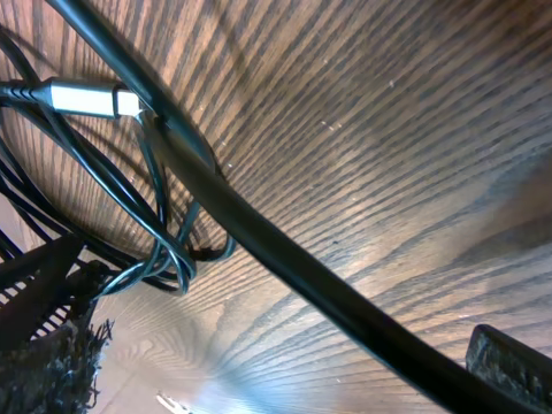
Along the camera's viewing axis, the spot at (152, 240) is 20.9 centimeters out.
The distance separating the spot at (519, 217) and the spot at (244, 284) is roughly 13.2 centimeters.
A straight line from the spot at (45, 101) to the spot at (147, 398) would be 84.2 centimeters long.
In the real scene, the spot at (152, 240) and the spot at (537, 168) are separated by 18.4 centimeters, point to point.
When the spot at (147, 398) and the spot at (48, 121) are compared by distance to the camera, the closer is the spot at (48, 121).
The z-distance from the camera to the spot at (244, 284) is 18.9 centimeters.
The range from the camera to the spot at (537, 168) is 7.5 centimeters.
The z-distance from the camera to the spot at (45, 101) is 13.9 centimeters.
